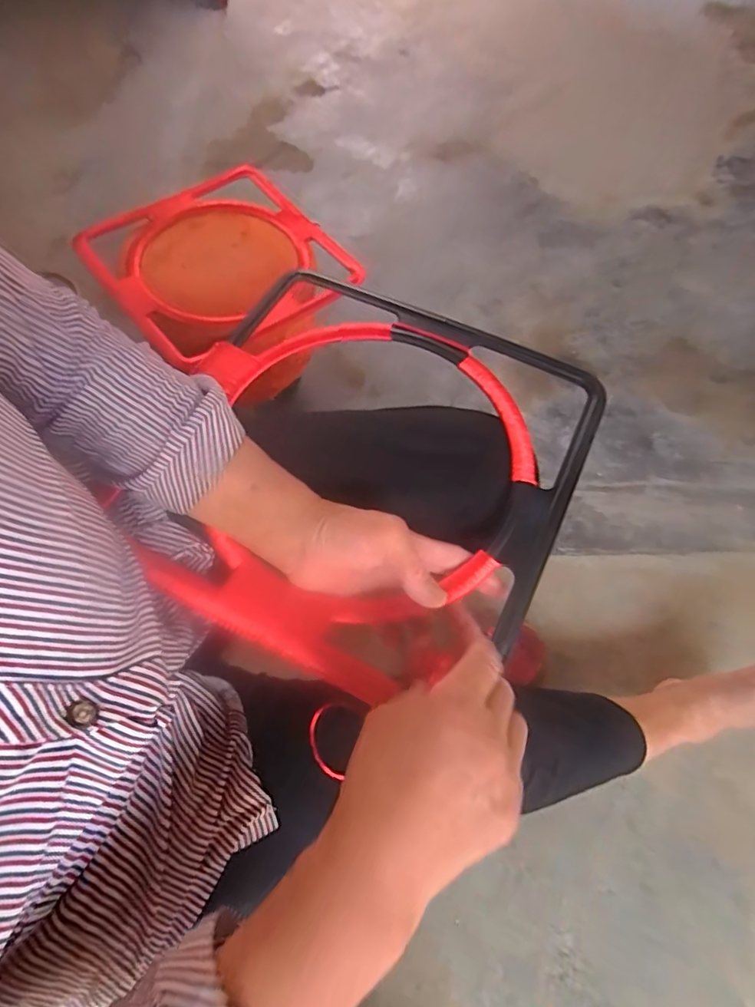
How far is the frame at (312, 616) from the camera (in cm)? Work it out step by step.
Endpoints: (204, 371), (568, 511)
True size ≈ 32.2 cm
Apparent size = √((568 − 204)² + (511 − 371)²) = 390 px
Focal length ≈ 510 px
Depth = focal length × true size / apparent size = 510 × 32.2 / 390 = 42.1 cm
